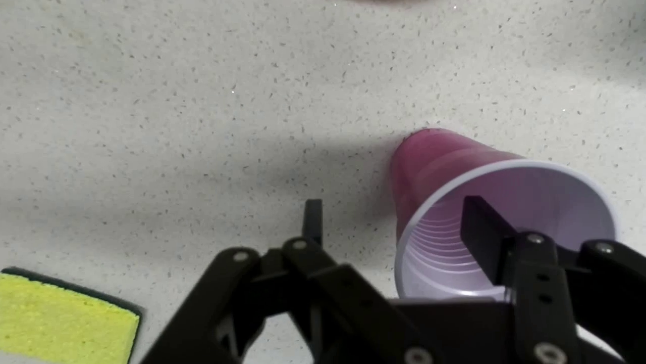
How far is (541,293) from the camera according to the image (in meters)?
0.09

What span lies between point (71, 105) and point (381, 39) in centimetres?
20.9

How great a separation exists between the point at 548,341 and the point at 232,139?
0.22 meters

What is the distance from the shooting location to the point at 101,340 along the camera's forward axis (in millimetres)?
299

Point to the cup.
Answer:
(429, 156)

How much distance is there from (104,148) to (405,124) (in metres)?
0.21

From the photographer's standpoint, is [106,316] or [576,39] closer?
[576,39]

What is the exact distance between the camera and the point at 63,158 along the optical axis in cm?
26.2

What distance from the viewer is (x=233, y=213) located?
28.0 cm

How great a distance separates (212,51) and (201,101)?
0.03m

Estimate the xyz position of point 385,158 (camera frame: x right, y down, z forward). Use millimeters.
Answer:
(43, -17, 264)

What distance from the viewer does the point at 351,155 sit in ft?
0.86

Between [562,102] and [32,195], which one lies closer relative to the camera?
[562,102]

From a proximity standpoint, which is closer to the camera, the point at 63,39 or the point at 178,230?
the point at 63,39

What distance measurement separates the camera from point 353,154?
0.26 m

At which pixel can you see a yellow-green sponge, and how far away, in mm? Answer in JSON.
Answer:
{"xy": [66, 318], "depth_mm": 292}

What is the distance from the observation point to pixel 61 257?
11.49 inches

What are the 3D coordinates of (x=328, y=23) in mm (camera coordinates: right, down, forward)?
(2, -98, 229)

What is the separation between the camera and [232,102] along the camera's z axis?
0.815ft
